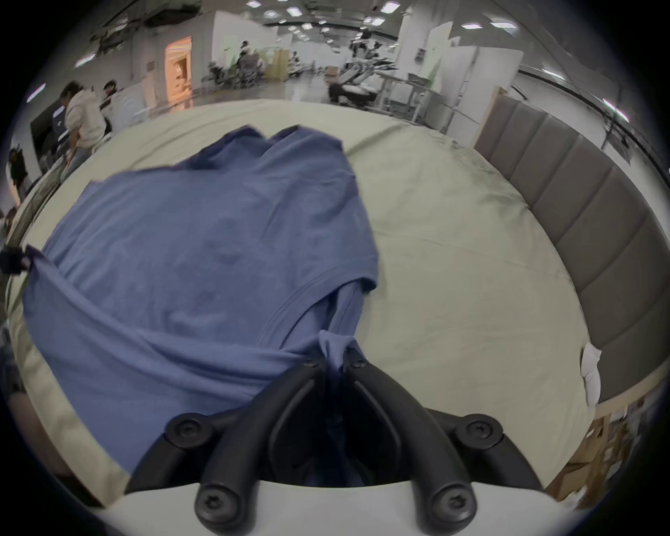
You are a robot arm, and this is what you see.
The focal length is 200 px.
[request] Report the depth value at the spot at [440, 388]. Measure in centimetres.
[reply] 12.4 centimetres.
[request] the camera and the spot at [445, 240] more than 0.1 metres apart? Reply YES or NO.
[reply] YES.
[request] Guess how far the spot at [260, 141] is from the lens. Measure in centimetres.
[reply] 24.9 centimetres.
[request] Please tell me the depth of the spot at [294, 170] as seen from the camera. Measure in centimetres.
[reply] 22.4 centimetres.
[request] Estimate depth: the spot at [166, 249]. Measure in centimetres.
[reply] 14.8 centimetres.
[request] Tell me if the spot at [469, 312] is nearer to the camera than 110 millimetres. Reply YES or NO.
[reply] NO.
